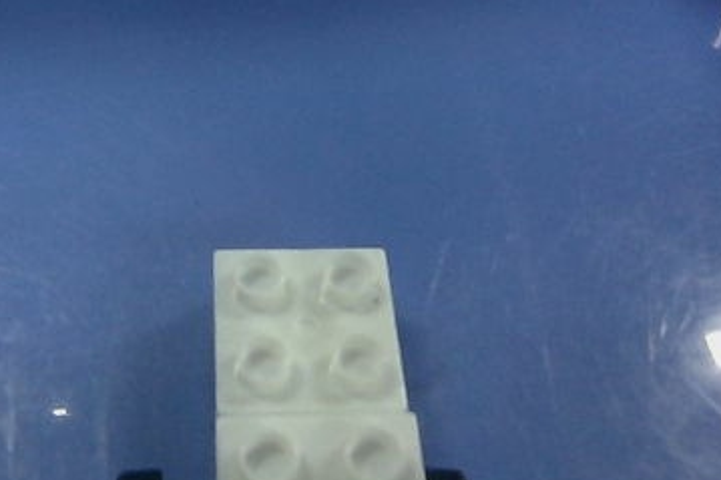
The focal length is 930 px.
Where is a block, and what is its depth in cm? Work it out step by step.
Location: (304, 318)
Endpoints: (216, 332), (395, 329)
Apparent span = sqrt((395 - 216)**2 + (332 - 329)**2) = 179 px
True span ~ 3.1 cm
Depth = focal length * true span / apparent span = 930 * 3.1 / 179 = 16.1 cm
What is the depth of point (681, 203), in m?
0.206
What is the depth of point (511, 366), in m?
0.182
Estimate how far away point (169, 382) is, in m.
0.178
